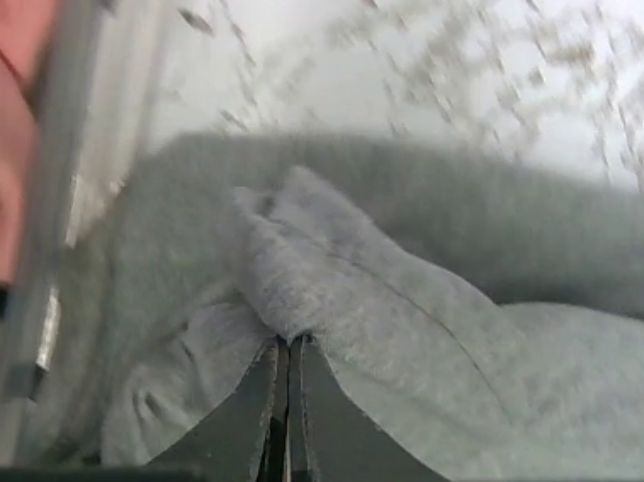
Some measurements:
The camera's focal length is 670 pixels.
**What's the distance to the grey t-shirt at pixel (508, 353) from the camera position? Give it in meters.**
0.277

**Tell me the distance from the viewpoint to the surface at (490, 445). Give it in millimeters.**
283

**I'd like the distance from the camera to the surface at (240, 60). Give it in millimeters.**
315

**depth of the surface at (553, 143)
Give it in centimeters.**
34.2

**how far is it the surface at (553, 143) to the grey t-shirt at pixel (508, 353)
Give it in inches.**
4.8

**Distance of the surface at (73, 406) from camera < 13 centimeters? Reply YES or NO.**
NO.

